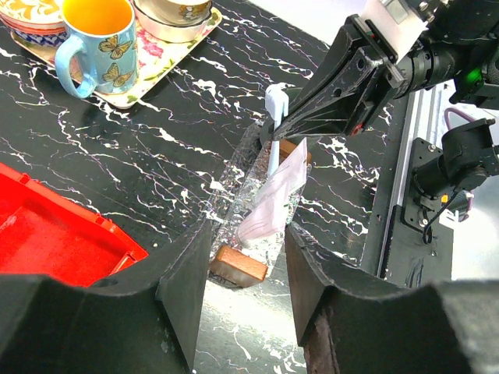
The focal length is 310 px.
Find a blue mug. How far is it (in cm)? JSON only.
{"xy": [101, 27], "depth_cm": 42.0}
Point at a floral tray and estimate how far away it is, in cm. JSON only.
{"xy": [160, 56], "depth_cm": 51.8}
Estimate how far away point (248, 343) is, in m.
0.385
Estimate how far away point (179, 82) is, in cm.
51.4
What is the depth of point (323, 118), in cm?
31.3
